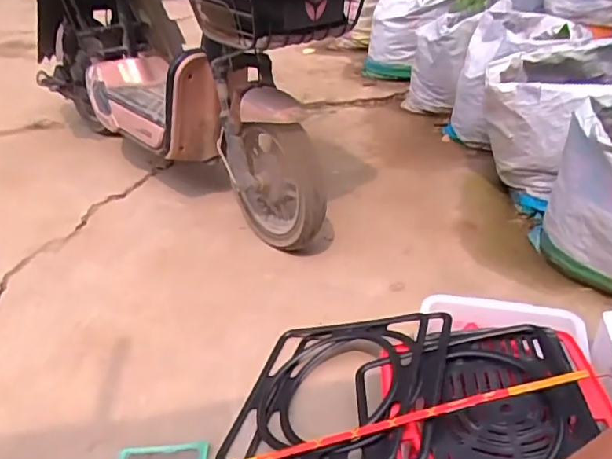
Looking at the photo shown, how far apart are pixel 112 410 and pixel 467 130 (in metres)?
1.516

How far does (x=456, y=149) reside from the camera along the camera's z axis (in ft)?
6.718

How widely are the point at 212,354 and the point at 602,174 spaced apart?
35.17 inches

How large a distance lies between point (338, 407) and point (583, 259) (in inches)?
27.20

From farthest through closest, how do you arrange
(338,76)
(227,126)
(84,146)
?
(338,76) > (84,146) > (227,126)

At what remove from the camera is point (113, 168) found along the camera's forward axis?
2023 mm

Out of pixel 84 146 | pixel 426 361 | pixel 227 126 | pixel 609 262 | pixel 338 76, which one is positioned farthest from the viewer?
pixel 338 76

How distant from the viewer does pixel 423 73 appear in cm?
223.7

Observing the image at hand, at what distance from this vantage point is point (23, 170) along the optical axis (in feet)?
6.164

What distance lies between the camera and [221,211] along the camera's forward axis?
5.735 ft

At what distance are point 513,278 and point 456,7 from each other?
4.524 feet

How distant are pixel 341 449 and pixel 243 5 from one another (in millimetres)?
866

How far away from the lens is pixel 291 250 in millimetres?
1497

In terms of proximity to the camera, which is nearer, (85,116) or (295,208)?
(295,208)

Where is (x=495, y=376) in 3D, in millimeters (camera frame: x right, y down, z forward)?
(323, 250, 927)

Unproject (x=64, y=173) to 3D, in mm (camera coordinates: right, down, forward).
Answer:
(-831, -194, 1951)

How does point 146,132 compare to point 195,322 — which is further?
point 146,132

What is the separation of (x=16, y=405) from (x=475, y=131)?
63.55 inches

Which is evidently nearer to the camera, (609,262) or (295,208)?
(609,262)

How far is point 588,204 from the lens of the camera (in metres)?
1.162

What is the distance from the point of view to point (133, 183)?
1.947 m

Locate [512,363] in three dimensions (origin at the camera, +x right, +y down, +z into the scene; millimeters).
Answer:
(354, 229, 929)

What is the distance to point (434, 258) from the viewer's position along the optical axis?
145.4 cm
